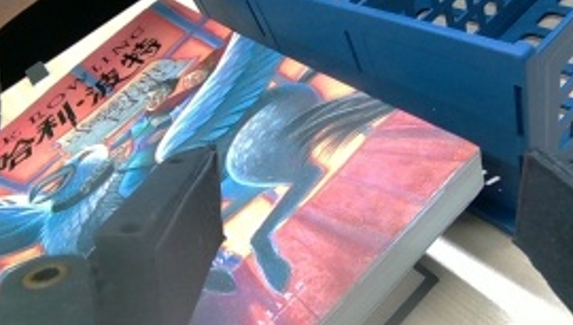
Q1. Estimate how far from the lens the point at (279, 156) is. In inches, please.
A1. 6.9in.

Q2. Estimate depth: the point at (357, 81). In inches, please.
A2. 8.6in.

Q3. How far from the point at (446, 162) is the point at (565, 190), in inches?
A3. 2.5in.

